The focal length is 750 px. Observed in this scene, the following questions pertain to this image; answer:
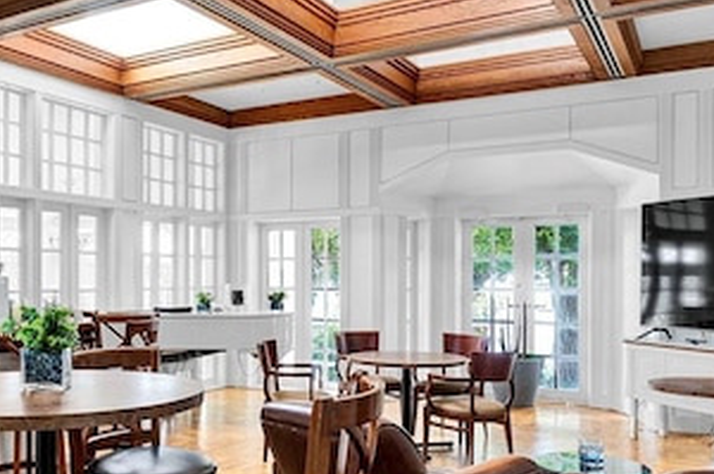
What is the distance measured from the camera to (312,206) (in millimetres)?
8564

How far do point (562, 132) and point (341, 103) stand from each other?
235 centimetres

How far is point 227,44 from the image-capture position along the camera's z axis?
6.51 metres

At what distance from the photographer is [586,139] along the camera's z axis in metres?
7.34

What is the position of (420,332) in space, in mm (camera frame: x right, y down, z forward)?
(672, 1083, 8547)

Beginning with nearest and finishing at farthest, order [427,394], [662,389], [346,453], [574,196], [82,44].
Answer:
[346,453], [662,389], [427,394], [82,44], [574,196]

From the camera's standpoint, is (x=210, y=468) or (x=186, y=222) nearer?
(x=210, y=468)

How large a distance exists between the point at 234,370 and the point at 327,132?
9.81 feet

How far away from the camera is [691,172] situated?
689 centimetres

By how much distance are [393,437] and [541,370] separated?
5835 mm

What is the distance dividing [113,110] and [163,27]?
1.34m

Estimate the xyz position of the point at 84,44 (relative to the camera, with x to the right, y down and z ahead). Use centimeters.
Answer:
(-248, -174, 666)

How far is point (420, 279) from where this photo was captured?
28.5 feet

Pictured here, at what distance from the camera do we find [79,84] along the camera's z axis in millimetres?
6897

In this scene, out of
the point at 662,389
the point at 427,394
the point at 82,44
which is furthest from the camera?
the point at 82,44

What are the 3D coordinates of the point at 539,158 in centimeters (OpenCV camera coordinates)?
(175, -75, 777)

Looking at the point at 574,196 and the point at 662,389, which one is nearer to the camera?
the point at 662,389

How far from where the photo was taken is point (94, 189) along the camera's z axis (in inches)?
283

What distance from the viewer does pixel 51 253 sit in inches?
265

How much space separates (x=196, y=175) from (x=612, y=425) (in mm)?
5026

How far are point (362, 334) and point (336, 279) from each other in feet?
6.91

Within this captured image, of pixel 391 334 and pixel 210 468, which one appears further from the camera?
pixel 391 334

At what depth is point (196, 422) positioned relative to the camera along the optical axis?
6571 millimetres
